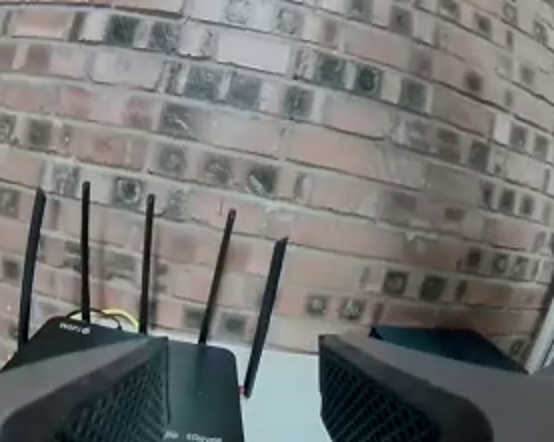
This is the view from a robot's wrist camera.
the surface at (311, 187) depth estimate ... 17.6 inches
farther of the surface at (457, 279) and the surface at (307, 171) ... the surface at (457, 279)
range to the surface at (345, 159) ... 17.6 inches
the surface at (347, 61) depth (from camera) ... 16.5 inches
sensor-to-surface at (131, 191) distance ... 16.2 inches
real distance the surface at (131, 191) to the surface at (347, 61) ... 15.0 inches
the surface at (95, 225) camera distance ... 16.3 inches
